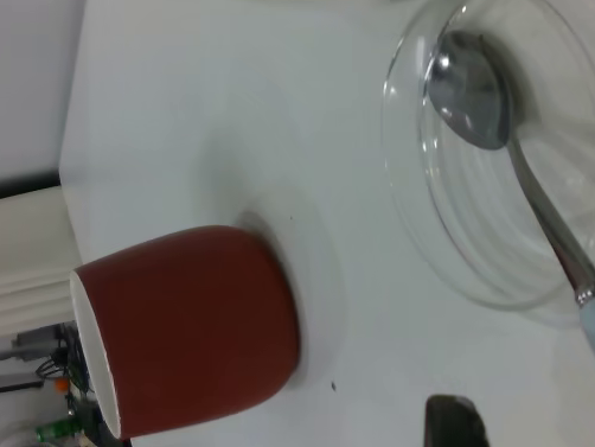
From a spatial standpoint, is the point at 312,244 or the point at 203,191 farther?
the point at 203,191

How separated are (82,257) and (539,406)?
806 mm

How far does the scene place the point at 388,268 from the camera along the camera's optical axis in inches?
10.08

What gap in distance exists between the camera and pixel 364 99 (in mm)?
246

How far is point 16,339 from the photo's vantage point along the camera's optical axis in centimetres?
204.3

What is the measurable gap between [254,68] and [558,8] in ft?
0.578

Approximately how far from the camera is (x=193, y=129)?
41.7 centimetres

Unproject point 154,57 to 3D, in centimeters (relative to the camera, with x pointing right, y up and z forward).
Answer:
(-8.8, 10.3, 45.3)

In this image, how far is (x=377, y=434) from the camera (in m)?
0.291

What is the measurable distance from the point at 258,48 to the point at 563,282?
0.593 ft

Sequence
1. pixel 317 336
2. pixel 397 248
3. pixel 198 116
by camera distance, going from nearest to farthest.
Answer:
pixel 397 248
pixel 317 336
pixel 198 116

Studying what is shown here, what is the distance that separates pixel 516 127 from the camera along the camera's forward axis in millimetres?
182

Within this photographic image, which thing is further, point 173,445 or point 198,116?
point 173,445

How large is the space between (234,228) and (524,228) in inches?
7.58

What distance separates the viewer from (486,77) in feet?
0.620

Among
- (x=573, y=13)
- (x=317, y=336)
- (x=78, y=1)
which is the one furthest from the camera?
(x=78, y=1)

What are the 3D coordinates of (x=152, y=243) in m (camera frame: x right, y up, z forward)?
(-0.070, -0.010, 0.347)

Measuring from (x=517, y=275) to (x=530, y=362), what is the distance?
2.5 centimetres

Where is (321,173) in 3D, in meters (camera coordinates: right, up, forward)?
(0.010, 0.020, 0.286)

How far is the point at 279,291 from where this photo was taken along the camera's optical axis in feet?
1.095

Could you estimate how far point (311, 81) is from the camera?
10.96 inches

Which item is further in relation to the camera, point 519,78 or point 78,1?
point 78,1

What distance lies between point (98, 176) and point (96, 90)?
107 mm
